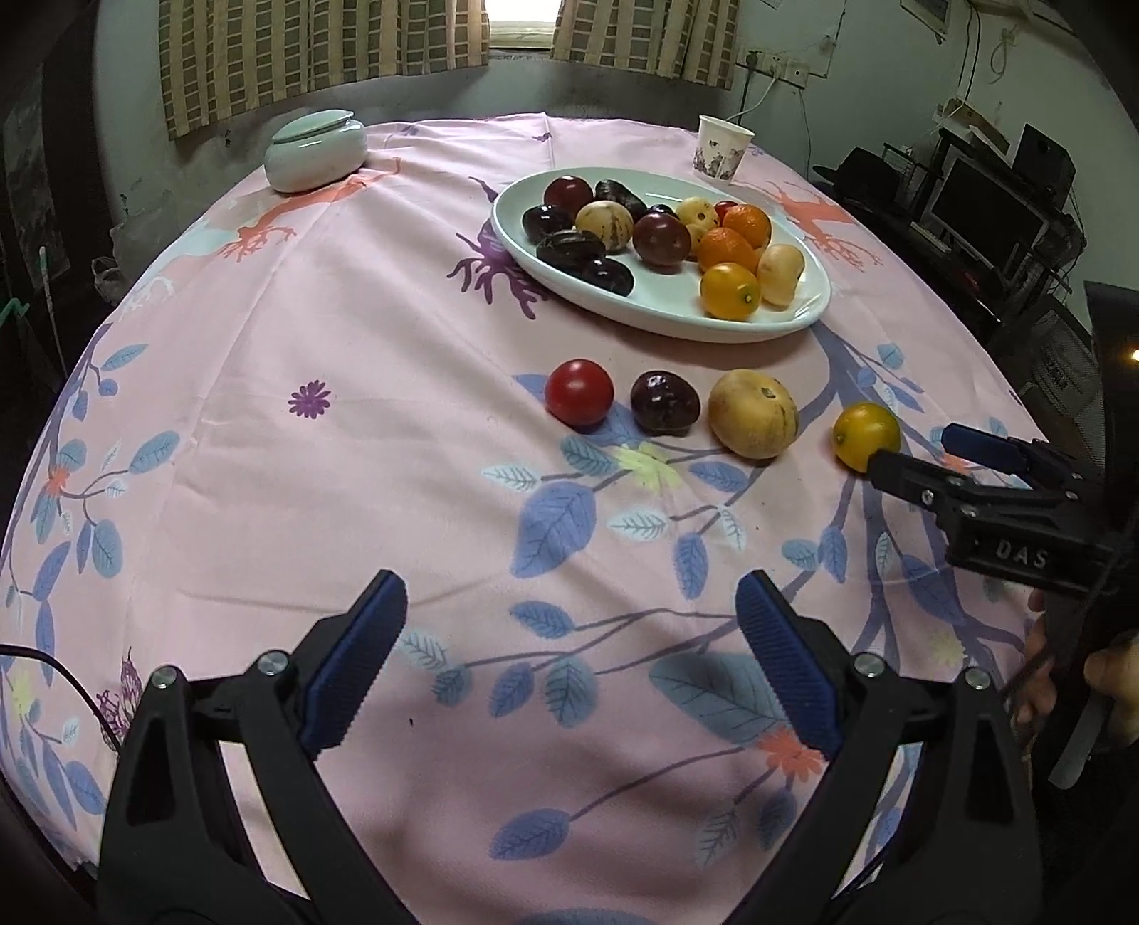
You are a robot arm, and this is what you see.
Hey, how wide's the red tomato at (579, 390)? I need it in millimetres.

30 mm

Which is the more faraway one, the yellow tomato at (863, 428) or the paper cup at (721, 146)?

the paper cup

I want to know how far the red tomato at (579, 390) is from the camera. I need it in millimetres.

190 mm

